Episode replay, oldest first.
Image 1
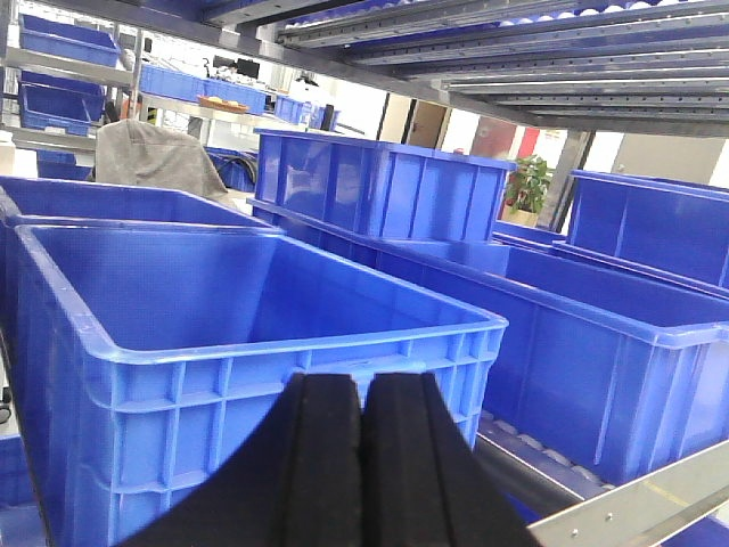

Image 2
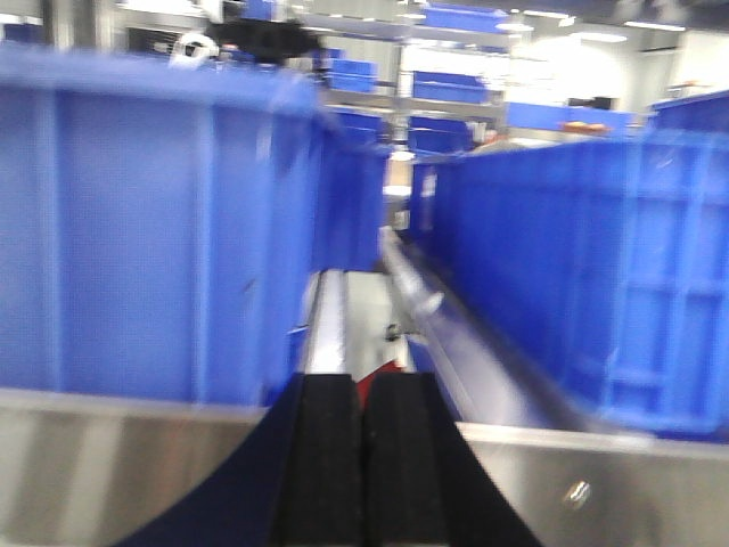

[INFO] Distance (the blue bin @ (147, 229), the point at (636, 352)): 27.3 cm.
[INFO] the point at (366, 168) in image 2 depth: 72.1 cm.
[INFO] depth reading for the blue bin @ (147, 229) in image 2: 25.1 cm.
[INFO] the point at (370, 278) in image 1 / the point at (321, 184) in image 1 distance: 47.5 cm.
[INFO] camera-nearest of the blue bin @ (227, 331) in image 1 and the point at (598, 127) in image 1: The blue bin @ (227, 331) in image 1.
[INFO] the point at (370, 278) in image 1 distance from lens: 57.0 cm.
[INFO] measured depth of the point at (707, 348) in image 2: 32.3 cm.
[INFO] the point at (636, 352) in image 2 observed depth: 32.5 cm.
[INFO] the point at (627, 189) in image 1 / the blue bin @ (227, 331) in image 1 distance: 77.6 cm.
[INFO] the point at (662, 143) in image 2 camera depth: 30.4 cm.
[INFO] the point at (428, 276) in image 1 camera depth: 76.8 cm.
